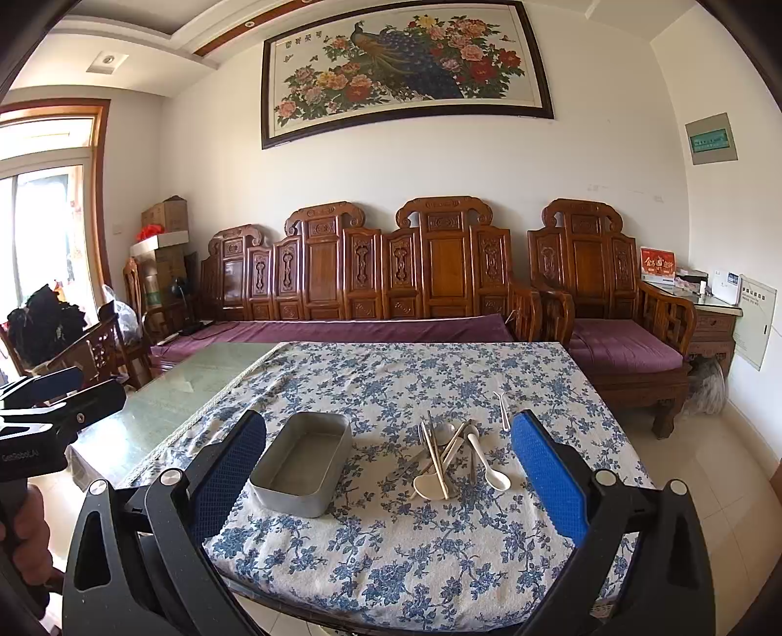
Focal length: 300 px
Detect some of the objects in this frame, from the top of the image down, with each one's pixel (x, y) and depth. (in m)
1. cardboard box: [171, 214]; 1.750 m
2. cardboard box: [165, 239]; 1.648 m
3. wooden sofa: [445, 257]; 1.551 m
4. cardboard box: [159, 268]; 1.642 m
5. wooden armchair: [630, 338]; 1.036 m
6. gray rectangular container: [298, 474]; 0.467 m
7. white spoon: [498, 480]; 0.415 m
8. white spoon: [427, 486]; 0.416 m
9. blue floral tablecloth: [483, 559]; 0.289 m

